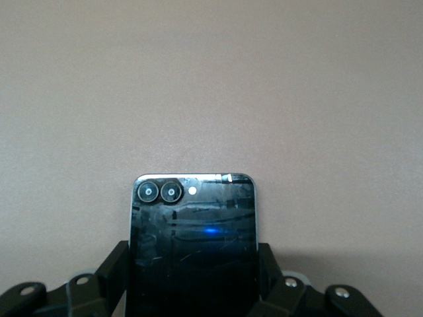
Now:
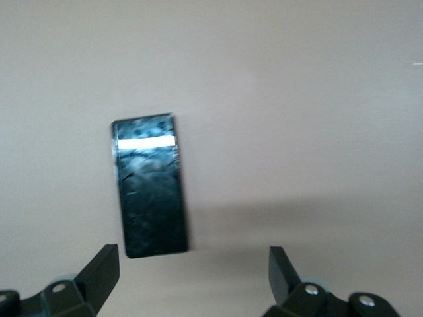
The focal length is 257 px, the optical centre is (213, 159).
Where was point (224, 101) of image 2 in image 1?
[296, 116]
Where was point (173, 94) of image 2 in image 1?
[211, 97]
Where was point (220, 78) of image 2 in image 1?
[290, 80]
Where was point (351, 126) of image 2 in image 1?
out of view
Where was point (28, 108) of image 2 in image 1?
out of view
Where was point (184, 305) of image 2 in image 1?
out of view
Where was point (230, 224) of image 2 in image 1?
out of view
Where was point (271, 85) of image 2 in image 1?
[378, 97]
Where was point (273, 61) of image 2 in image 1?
[379, 61]
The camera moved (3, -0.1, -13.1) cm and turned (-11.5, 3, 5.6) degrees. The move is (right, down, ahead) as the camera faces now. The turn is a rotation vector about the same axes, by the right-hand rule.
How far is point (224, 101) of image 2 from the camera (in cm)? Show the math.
Match in image 1: (296, 116)
Lens distortion: small
Corrected for the turn = (296, 116) rotated by (11.5, -3, -5.6) degrees = (278, 54)
Shift in x = 278 - 224 = 54 px
Pixels from centre = 278 - 213 = 65 px
Depth = (focal length × move right - pixels from centre × move ahead) / shift = (257 × 3 - 65 × (-13.1)) / 54 = (771 - (-851.5)) / 54 = 1622.5 / 54 = 30.0 cm
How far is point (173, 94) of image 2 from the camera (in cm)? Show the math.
Match in image 1: (211, 97)
Lens distortion: small
Corrected for the turn = (211, 97) rotated by (11.5, -3, -5.6) degrees = (188, 40)
Shift in y = 40 - 94 = -54 px
Pixels from centre = 40 - 159 = -119 px
Depth = (focal length × move down - pixels from centre × move ahead) / shift = (257 × (-0.1) - (-119) × (-13.1)) / (-54) = (-25.7 - 1558.9) / (-54) = -1584.6 / (-54) = 29.3 cm
